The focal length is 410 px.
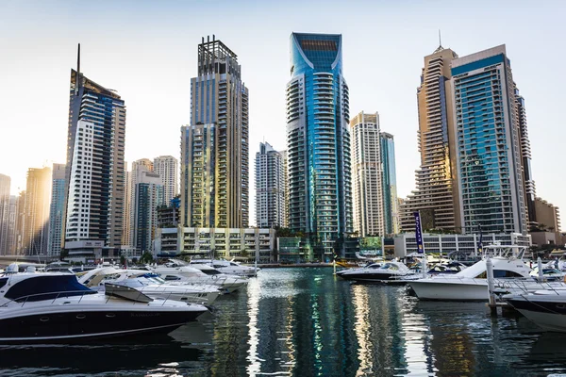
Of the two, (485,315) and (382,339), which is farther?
(485,315)

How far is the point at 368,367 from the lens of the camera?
44.8 feet

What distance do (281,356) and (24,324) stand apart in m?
10.5

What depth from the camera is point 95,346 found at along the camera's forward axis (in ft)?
54.8

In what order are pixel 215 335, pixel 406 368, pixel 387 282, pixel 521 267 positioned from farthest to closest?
pixel 387 282 → pixel 521 267 → pixel 215 335 → pixel 406 368

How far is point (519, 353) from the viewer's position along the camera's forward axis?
15297mm

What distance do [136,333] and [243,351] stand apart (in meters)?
5.18

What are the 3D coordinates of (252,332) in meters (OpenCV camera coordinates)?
(-1.52, 7.15, 20.36)

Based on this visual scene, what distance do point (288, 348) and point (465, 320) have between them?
455 inches

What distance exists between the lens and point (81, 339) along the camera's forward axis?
56.3 ft

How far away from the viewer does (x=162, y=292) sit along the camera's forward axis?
2655 cm

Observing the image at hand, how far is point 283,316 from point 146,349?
1087 centimetres

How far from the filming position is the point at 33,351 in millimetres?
16125

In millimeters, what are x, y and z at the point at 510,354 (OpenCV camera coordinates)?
(8441, 6169, 15188)

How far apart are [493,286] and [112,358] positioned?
22635mm

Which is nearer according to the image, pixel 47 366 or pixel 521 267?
pixel 47 366

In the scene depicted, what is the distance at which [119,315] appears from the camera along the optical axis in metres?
17.4

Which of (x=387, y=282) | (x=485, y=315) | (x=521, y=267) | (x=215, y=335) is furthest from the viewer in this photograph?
(x=387, y=282)

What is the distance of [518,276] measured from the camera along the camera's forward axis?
29.4m

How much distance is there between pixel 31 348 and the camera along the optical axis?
16.4m

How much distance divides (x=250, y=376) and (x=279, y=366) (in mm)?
1466

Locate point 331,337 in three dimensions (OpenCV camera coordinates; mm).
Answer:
(2222, 6840, 18750)

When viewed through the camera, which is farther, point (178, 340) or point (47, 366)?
point (178, 340)
